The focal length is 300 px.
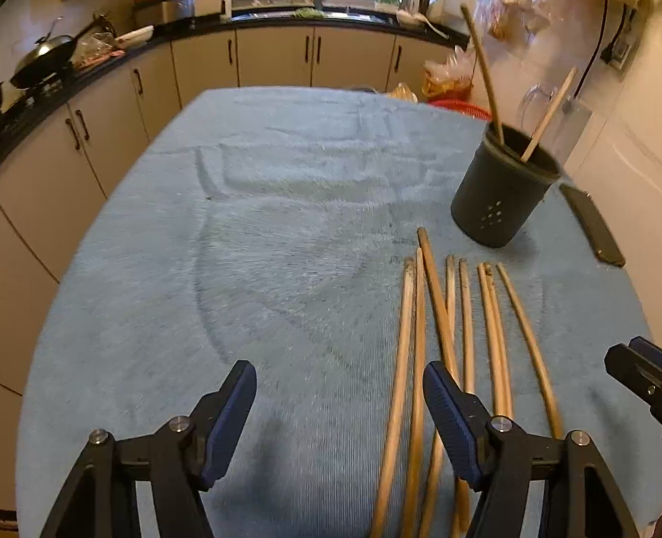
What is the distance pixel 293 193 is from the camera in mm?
272

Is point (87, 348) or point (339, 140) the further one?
point (339, 140)

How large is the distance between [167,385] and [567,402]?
0.305m

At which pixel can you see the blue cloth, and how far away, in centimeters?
(265, 258), 22.4 centimeters

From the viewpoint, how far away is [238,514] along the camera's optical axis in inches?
4.57

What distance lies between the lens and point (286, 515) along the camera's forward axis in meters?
0.120

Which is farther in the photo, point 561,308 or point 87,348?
point 561,308

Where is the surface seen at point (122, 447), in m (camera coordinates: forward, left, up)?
(0.059, 0.063, -0.052)

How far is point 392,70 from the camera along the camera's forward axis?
1163 millimetres

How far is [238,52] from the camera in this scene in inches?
42.81

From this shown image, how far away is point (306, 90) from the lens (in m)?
0.451

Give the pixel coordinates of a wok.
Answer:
(44, 54)

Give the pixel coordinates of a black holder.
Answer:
(496, 200)

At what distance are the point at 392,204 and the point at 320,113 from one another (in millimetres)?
213

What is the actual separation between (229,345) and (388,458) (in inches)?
4.80

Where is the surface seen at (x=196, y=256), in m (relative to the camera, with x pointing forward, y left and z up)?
(0.219, 0.108, 0.011)

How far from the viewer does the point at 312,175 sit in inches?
11.54

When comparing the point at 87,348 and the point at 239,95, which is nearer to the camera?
the point at 87,348

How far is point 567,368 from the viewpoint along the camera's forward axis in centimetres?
18.6

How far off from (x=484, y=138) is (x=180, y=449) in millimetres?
274
